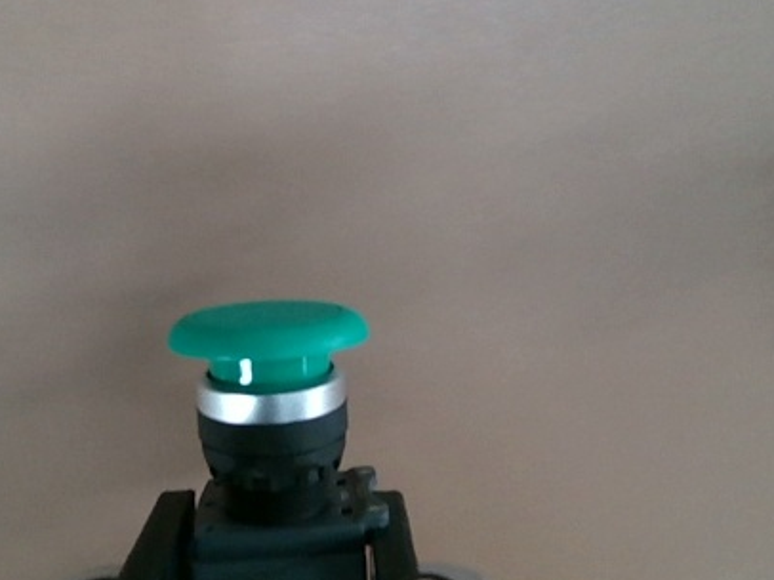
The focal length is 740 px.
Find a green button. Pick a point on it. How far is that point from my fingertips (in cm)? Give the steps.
Where the fingertips would meet: pixel (279, 529), depth: about 16.4 cm
Green button: pixel (262, 348), depth: about 13.7 cm
Ahead = object depth - fingertip depth = 13.7 - 16.4 = -2.7 cm
Right of the fingertips: about -0.1 cm
Down from the fingertips: about -4.4 cm
Total distance = sqrt(ahead^2 + right^2 + down^2) = sqrt((-2.7)^2 + (-0.1)^2 + (-4.4)^2) = 5.2 cm
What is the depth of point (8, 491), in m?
0.31
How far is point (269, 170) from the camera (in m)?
0.27
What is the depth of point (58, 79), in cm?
26.5
